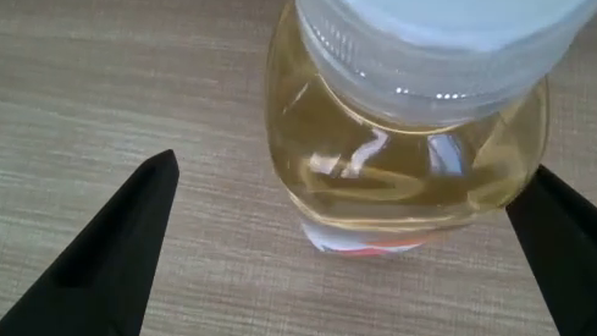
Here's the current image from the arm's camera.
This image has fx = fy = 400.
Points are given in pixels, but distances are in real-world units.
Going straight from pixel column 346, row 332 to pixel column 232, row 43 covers 181mm.
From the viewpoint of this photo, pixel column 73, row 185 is 224mm away.
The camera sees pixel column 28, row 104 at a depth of 243mm.
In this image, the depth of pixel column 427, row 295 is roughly 197mm.
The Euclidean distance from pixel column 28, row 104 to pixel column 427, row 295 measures 256mm.
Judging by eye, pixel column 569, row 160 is 217mm from the camera.
